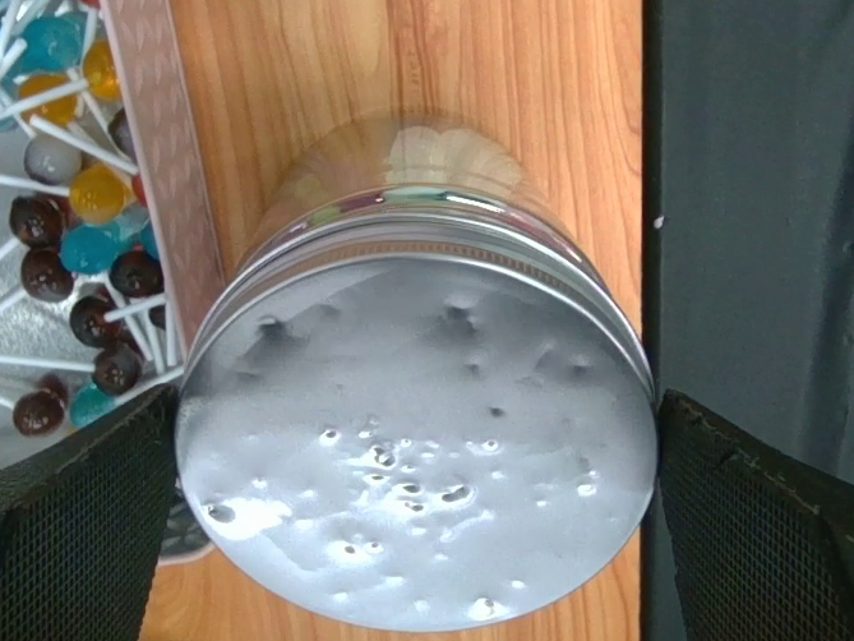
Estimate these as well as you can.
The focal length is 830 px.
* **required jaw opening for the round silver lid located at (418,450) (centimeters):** 8
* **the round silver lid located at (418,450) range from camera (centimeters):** 13
